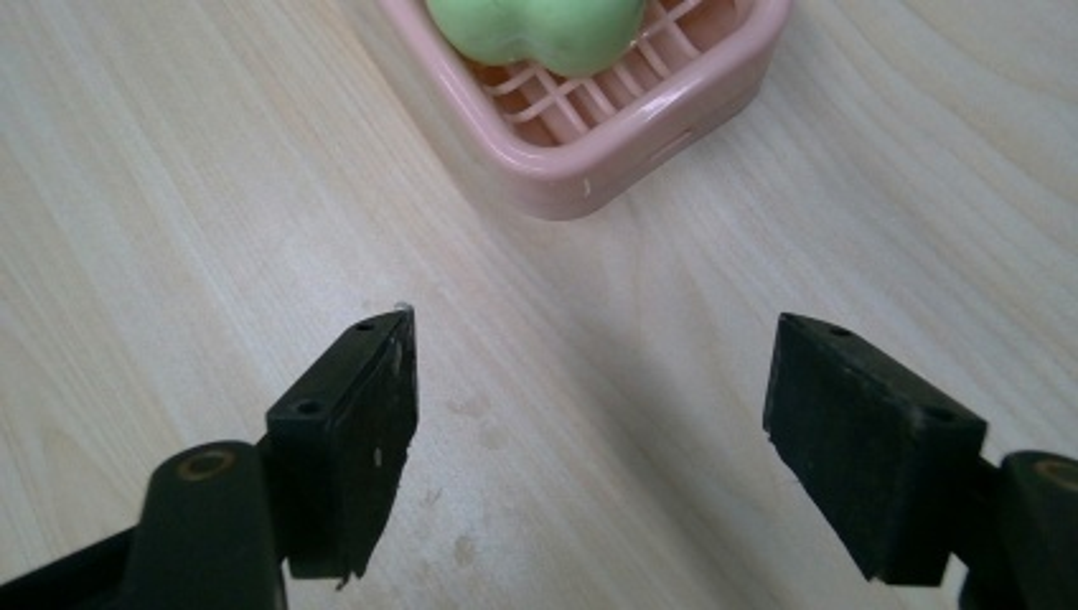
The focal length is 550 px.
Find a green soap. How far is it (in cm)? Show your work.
Position in the image: (540, 29)
Edges: (448, 40), (634, 40)
Size in pixels = 634 - 448 = 186 px
Physical size ≈ 4.3 cm
Depth = focal length * physical size / size in pixels = 550 * 4.3 / 186 = 12.7 cm
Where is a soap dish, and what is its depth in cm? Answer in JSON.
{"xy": [611, 120], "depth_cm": 12.8}
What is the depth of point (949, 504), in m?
0.07
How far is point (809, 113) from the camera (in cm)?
15.5
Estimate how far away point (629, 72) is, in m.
0.15
